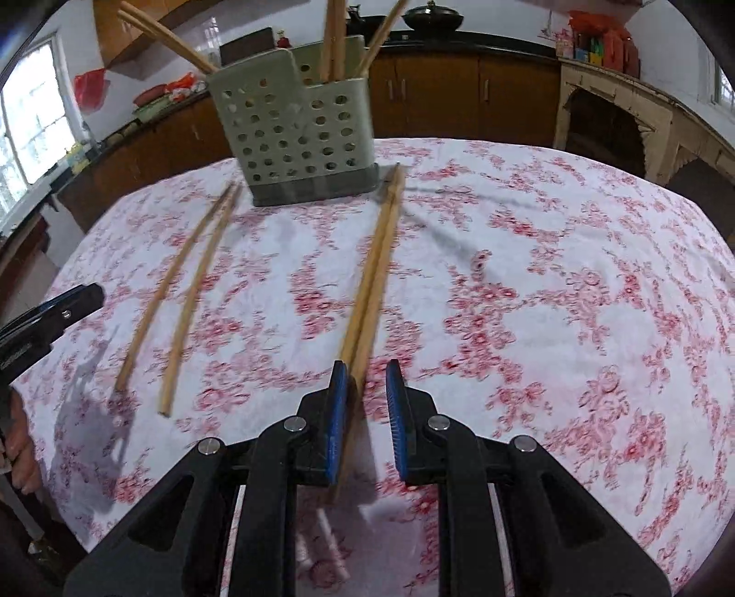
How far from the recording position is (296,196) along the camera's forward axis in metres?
0.245

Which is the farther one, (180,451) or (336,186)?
(336,186)

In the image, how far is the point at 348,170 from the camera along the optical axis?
22.8 cm

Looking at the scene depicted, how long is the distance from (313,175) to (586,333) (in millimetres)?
240

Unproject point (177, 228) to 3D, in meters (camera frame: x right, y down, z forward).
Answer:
(-0.218, -0.081, 0.265)

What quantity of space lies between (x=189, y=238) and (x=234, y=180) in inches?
4.51

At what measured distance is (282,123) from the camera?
0.188m

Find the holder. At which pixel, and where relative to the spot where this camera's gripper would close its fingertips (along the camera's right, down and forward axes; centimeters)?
[294, 133], offset (-6.0, -17.0, 6.7)

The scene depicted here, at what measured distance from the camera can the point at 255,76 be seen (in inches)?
5.98

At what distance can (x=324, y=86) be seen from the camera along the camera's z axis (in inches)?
6.49

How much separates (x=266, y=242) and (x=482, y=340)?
17.4 cm

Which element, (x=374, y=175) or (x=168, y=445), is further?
(x=374, y=175)

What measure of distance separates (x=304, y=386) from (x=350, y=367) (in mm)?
25

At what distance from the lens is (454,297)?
0.159 metres

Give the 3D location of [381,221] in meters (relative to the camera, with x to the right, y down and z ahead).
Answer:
(0.011, -0.059, 0.211)

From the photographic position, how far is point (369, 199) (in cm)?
23.7

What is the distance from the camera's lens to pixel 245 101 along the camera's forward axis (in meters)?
0.170
